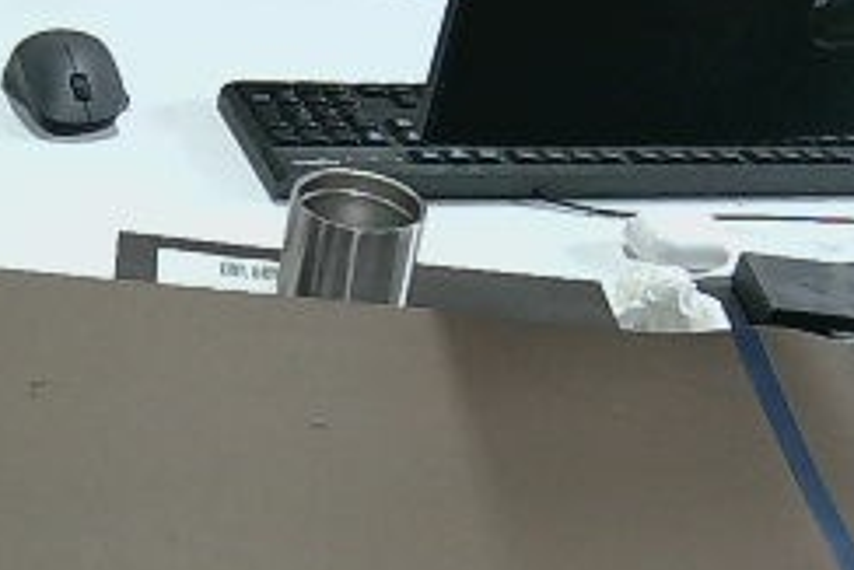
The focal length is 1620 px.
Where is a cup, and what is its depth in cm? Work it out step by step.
Position in the image: (351, 218)
Edges: (288, 228), (413, 246)
Apparent size = sqrt((413 - 288)**2 + (246 - 228)**2) = 126 px
Real size ~ 5.2 cm
Distance = focal length * real size / apparent size = 1620 * 5.2 / 126 = 66.9 cm
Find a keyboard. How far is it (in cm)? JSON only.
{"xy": [299, 127], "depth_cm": 98.3}
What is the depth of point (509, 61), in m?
0.665
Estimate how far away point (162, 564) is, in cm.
49.1
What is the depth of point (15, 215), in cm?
88.4
